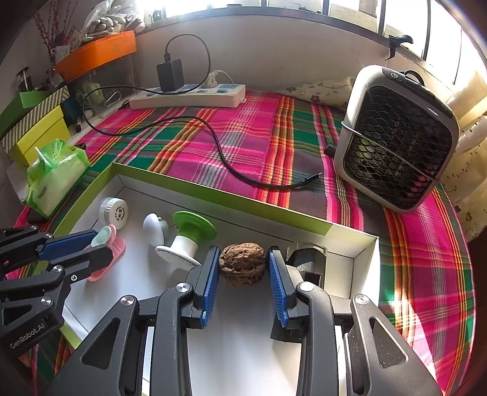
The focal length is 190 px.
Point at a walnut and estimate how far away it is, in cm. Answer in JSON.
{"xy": [242, 261], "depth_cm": 10.3}
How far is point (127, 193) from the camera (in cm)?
17.0
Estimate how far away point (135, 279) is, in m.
0.12
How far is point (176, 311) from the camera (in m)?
0.06
